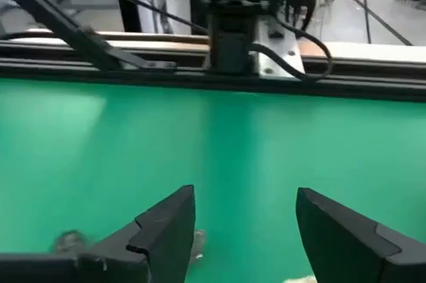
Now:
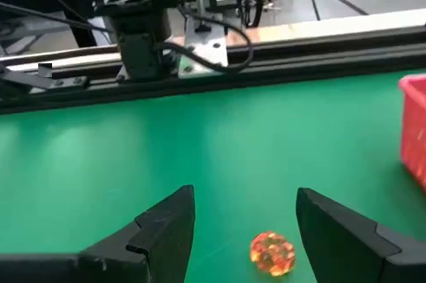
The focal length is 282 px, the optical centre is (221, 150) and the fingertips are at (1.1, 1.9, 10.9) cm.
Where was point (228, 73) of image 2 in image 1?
[304, 80]
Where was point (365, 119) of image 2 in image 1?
out of view
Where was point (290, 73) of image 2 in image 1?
[362, 91]
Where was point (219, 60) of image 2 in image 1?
[297, 67]
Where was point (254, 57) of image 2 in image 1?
[332, 70]
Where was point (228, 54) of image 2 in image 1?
[303, 63]
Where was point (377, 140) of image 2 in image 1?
out of view
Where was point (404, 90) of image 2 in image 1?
out of view
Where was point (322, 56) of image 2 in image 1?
[395, 80]
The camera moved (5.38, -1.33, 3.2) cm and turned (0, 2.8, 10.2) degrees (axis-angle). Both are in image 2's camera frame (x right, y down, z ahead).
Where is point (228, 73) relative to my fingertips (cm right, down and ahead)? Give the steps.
Match in image 1: (304, 80)
Lens distortion: small
Without the rotation = (304, 80) rotated by (0, -2.8, -10.2) degrees = (276, 69)
Shift in x = 276 - 228 = 48 px
Pixels from centre = 276 - 221 = 55 px
Depth = (focal length * move right - pixels from centre * move ahead) / shift = (282 * 5.38 - 55 * 3.2) / 48 = (1517.16 - 176) / 48 = 1341.16 / 48 = 27.9 cm
Right of the camera = (x - centre x) * depth / focal length = (228 - 221) * 27.9 / 282 = 0.7 cm
Down from the camera = (y - centre y) * depth / focal length = (73 - 150) * 27.9 / 282 = -7.6 cm
From the fingertips = (right, down, depth) - fingertips = (0.7, -7.6, 27.9) - (1.1, 1.9, 10.9) = (-0.4, -9.5, 17.0) cm
Between the fingers? no
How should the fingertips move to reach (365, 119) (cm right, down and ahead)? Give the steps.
Match in image 1: out of view, so can't triangulate
Depth by eye ~ 23.6 cm
Right of the camera = (x - centre x) * depth / focal length = (365 - 221) * 23.6 / 282 = 12.1 cm
Down from the camera = (y - centre y) * depth / focal length = (119 - 150) * 23.6 / 282 = -2.6 cm
From the fingertips = (right, down, depth) - fingertips = (12.1, -2.6, 23.6) - (1.1, 1.9, 10.9) = (11.0, -4.5, 12.7) cm
Between the fingers? no
